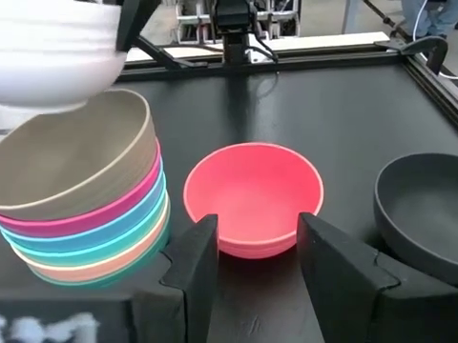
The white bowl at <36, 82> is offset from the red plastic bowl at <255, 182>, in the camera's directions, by 6 inches left, 3 inches up and 8 inches back.
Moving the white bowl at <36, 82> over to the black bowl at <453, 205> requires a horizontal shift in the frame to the right.
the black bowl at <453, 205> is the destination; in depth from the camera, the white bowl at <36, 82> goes farther
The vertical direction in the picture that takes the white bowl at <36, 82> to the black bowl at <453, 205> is down.
